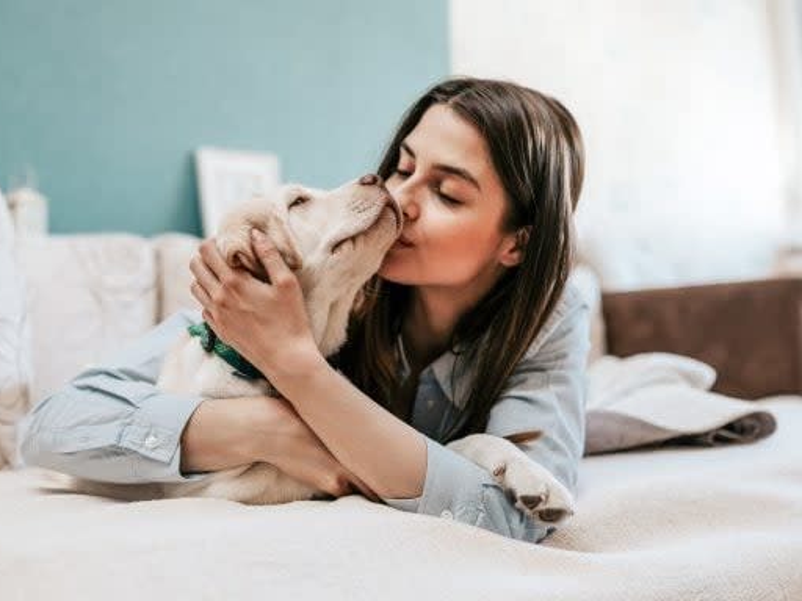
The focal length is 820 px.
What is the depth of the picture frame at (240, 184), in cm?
236.3
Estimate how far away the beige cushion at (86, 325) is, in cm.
170.8
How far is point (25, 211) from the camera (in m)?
1.905
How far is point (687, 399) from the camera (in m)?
1.546
